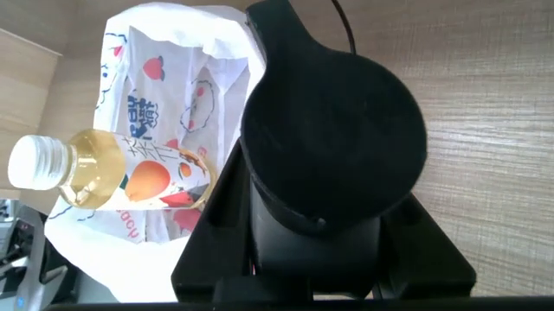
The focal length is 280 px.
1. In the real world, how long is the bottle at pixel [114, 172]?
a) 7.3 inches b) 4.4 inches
a) 7.3 inches
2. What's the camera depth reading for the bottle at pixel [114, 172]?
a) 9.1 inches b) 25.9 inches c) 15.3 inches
a) 9.1 inches
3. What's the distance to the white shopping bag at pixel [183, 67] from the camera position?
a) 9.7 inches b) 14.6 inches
b) 14.6 inches
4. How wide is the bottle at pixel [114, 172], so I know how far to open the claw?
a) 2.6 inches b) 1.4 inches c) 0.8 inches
a) 2.6 inches
